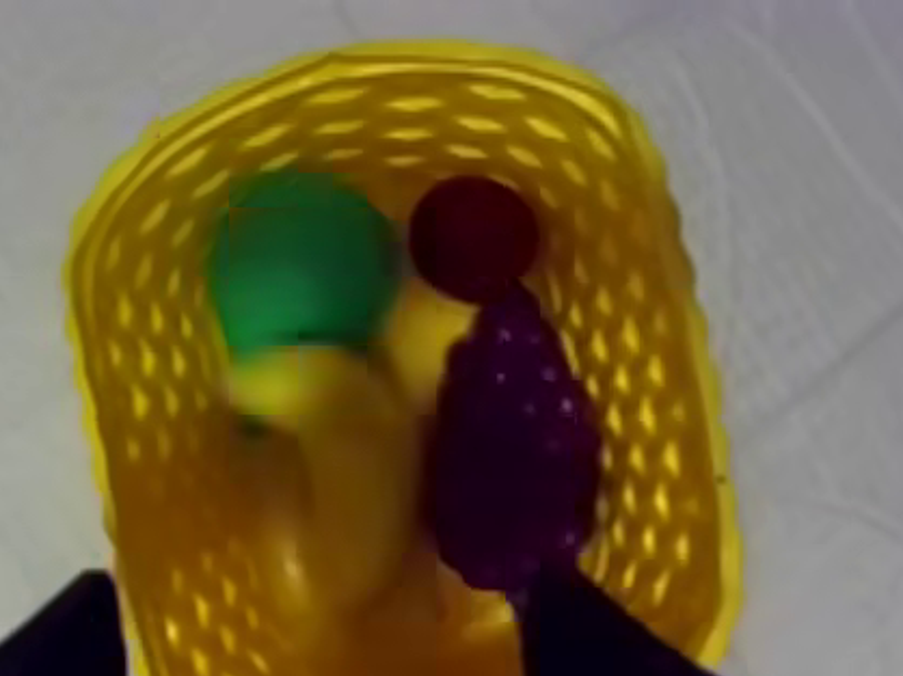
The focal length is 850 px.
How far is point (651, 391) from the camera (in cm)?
26.5
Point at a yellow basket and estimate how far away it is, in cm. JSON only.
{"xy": [122, 389], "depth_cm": 24.0}
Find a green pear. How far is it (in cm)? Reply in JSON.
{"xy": [299, 260], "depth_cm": 27.4}
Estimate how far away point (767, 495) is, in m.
0.325
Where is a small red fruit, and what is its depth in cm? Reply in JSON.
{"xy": [476, 227], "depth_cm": 29.7}
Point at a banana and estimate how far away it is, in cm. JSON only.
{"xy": [342, 465], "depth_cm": 28.5}
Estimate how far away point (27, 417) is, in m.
0.336
